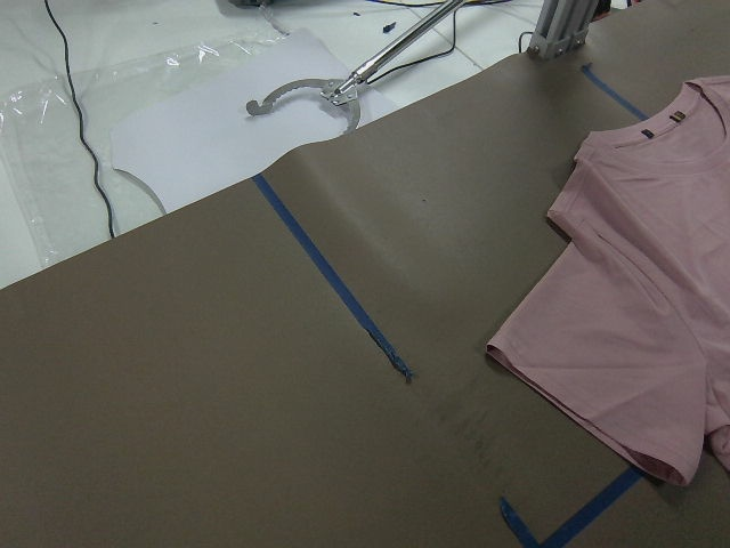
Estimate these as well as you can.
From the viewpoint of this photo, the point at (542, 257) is 48.2 cm away.
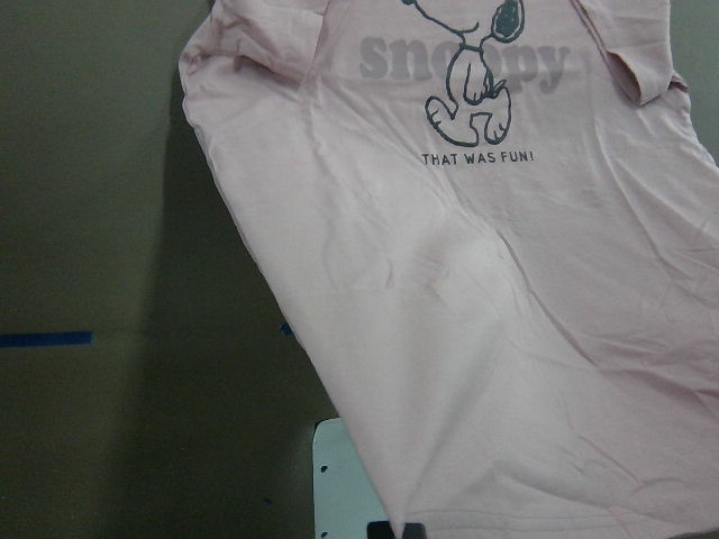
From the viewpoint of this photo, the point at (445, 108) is 45.6 cm away.
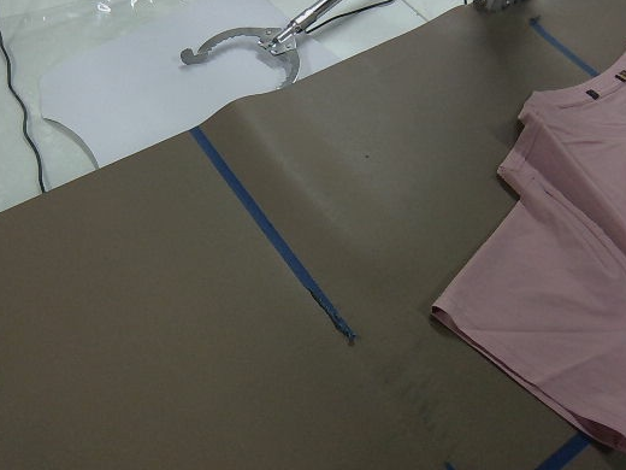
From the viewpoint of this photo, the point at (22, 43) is 72.6 cm away.
